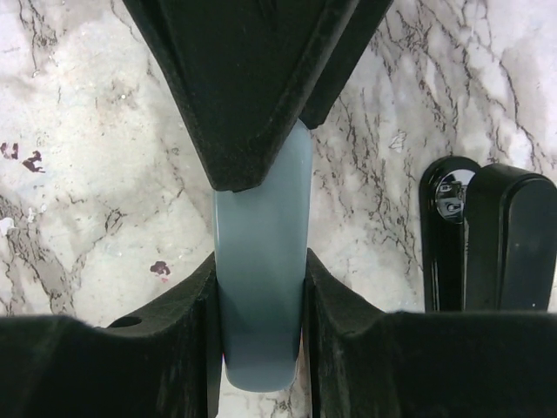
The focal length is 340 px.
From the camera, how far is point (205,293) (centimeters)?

Roughly 9.4 cm from the viewpoint.

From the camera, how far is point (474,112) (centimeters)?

Roughly 18.4 cm from the viewpoint.

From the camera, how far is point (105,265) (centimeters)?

Roughly 17.3 cm from the viewpoint.

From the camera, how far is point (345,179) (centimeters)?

Roughly 18.1 cm from the viewpoint.

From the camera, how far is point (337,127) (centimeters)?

Roughly 17.7 cm from the viewpoint.

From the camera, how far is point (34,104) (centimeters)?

Roughly 16.0 cm from the viewpoint.

